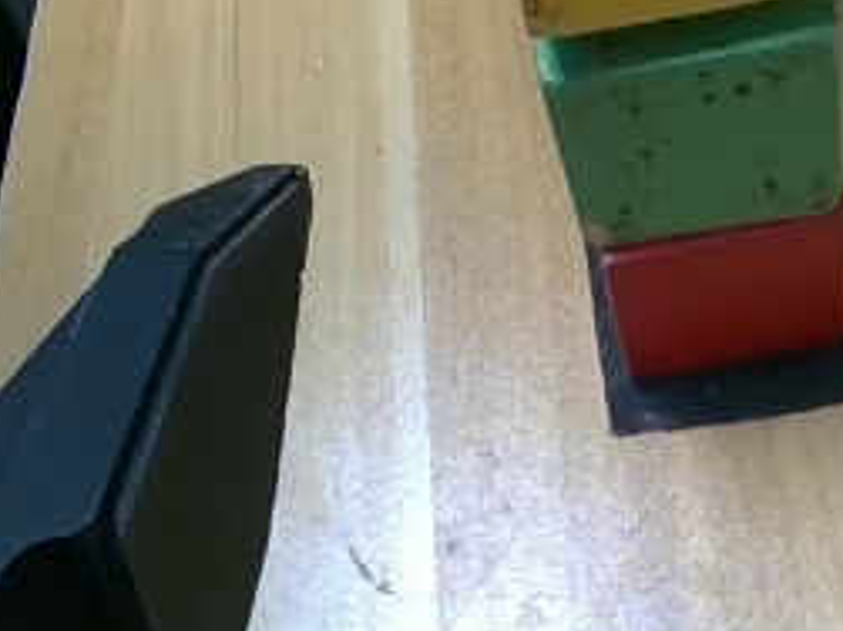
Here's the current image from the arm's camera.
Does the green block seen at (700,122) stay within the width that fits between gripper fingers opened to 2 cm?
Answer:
No.
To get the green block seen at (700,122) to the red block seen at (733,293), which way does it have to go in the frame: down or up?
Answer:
Down.
